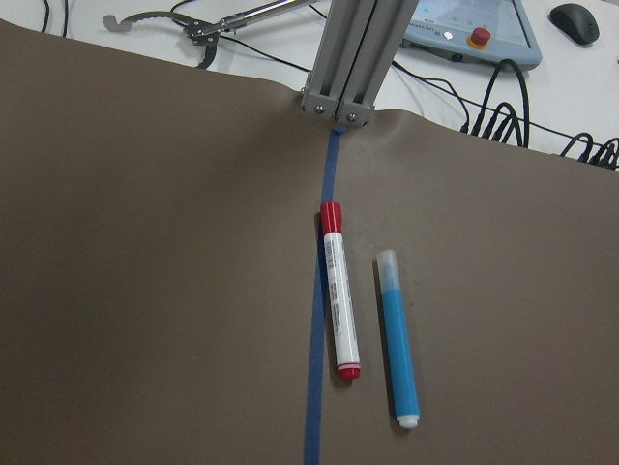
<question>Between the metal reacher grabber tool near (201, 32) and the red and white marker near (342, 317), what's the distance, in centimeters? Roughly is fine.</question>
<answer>46</answer>
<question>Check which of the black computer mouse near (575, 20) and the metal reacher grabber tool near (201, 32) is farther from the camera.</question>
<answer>black computer mouse</answer>
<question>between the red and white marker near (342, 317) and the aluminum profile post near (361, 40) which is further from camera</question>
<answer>aluminum profile post</answer>
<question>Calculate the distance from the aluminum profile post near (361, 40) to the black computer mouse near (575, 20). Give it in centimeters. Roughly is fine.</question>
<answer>74</answer>
